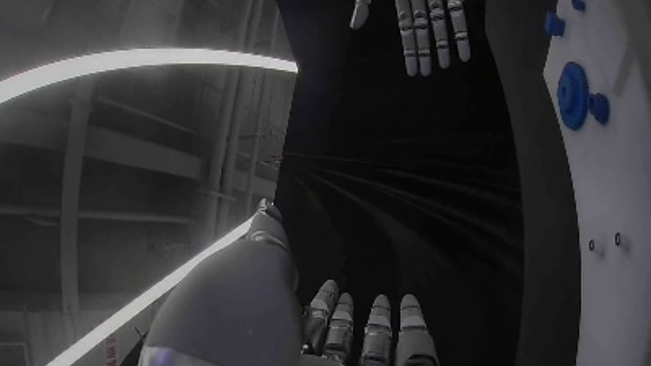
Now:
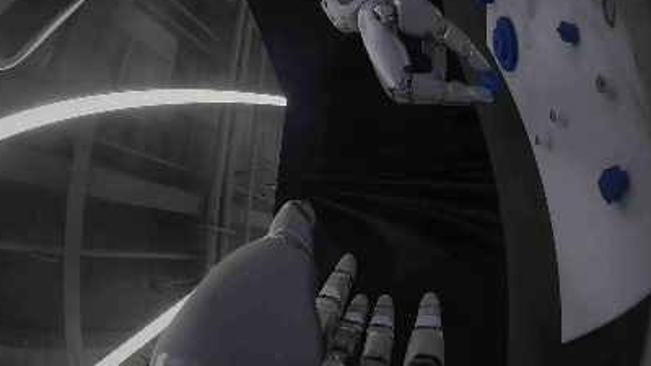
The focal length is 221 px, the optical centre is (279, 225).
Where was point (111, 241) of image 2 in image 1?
[109, 203]
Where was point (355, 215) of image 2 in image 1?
[362, 205]
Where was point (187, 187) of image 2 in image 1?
[189, 149]
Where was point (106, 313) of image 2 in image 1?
[103, 274]
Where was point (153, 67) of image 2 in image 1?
[158, 22]
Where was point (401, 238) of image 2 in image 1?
[407, 239]
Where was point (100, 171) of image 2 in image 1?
[98, 132]
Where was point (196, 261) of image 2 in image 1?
[195, 225]
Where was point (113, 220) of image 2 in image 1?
[111, 181]
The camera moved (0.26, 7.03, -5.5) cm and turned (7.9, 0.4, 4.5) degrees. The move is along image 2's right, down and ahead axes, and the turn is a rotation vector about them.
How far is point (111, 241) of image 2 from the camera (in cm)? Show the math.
Match in image 1: (109, 203)
Lens distortion: too large to triangulate
Estimated depth ≈ 175.5 cm
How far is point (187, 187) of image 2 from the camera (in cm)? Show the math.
Match in image 1: (189, 149)
Lens distortion: too large to triangulate
Estimated depth ≈ 228.8 cm
